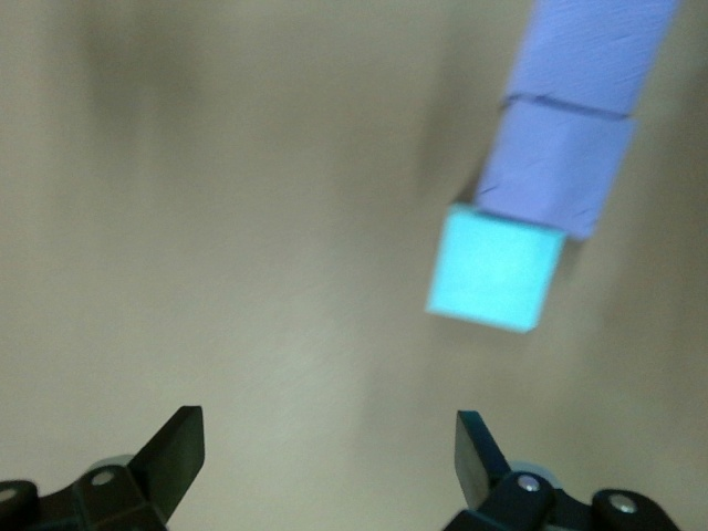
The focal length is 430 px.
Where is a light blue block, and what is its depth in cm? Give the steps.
Location: (495, 266)
Edges: (438, 256), (549, 284)
Apparent span = sqrt((549 - 438)^2 + (284 - 256)^2) = 114 px
Real span: about 6.4 cm
Distance from the camera = focal length * real span / apparent span = 430 * 6.4 / 114 = 24.1 cm
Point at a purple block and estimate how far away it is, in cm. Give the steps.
Location: (554, 163)
Edges: (494, 146), (612, 181)
Apparent span = sqrt((612 - 494)^2 + (181 - 146)^2) = 123 px
Real span: about 6.3 cm
Distance from the camera = focal length * real span / apparent span = 430 * 6.3 / 123 = 22.0 cm
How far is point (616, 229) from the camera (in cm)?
28.0
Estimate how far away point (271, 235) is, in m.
0.324
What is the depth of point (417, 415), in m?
0.343
